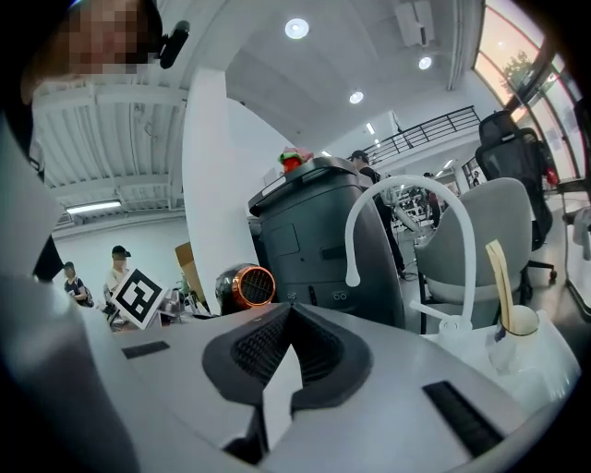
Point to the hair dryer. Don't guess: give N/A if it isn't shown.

[245, 286]

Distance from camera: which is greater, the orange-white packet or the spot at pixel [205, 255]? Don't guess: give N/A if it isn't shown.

N/A

